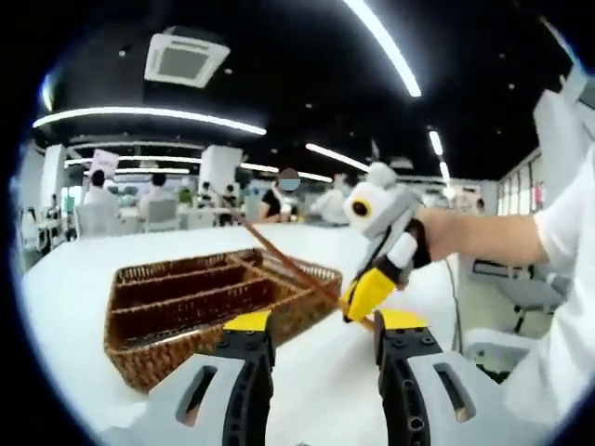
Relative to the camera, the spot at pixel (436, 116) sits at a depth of 2.56 m.
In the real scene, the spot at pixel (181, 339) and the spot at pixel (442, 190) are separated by 5.19 m, point to point.
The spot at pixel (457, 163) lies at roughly 3.84 m from the camera.
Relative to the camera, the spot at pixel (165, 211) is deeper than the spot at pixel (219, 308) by 1.34 m.
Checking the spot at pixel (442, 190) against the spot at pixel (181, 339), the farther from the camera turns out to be the spot at pixel (442, 190).
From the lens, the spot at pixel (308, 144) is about 4.13 m away.
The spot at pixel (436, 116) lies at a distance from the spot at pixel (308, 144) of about 2.78 m.
